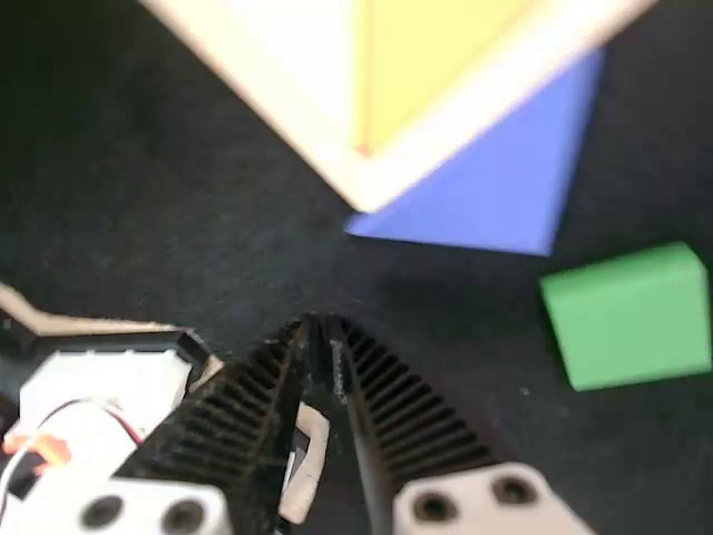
Question: Any idea how far the wooden tray at (291,110) is from the spot at (615,152), in centimetres? Number only.
Answer: 7.7

Question: How much is the distance from the spot at (594,301) to the spot at (42,427), in centimetres? Number only.
Answer: 17.6

Question: The wooden tray at (291,110) or the spot at (105,385), farther from camera?
Answer: spot at (105,385)

